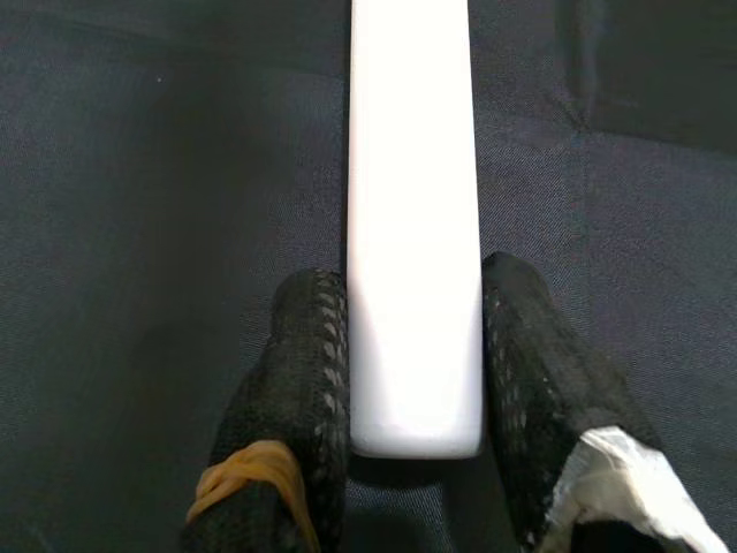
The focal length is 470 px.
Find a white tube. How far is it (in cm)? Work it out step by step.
Location: (412, 204)
Edge pixels: (348, 230), (478, 227)
Span in the image = sqrt((478 - 348)^2 + (230 - 227)^2) = 130 px
True span ≈ 2.6 cm
Distance from the camera = focal length * true span / span in the image = 470 * 2.6 / 130 = 9.4 cm
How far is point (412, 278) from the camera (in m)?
0.088
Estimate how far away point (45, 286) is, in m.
0.116
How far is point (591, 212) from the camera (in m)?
0.128
